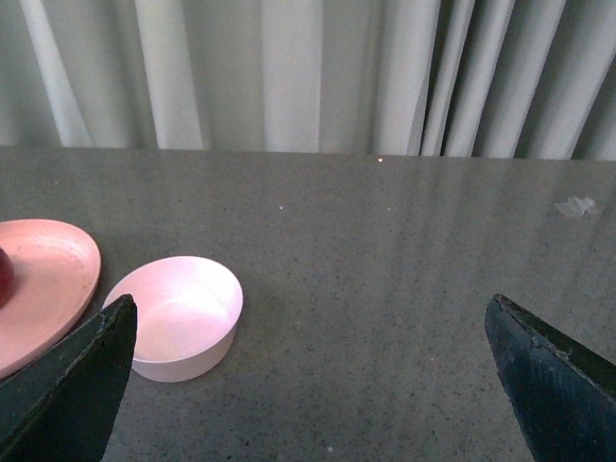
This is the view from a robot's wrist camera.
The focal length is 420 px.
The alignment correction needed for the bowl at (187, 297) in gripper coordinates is 10 cm to the left and 22 cm down.
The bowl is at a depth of 43 cm.
